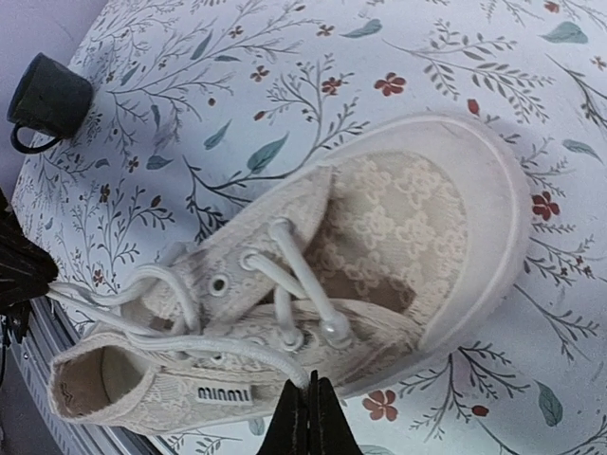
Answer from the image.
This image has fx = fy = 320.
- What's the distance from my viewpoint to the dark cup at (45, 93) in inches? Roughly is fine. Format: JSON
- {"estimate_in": 10}
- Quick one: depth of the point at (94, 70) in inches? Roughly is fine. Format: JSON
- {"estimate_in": 13}
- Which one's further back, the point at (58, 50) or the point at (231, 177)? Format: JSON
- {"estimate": "point at (58, 50)"}
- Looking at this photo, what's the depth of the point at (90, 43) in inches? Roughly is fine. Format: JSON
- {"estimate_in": 15}
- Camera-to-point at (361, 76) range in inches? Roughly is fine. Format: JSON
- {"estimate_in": 7}
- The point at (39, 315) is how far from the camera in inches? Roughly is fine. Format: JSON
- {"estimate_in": 11}
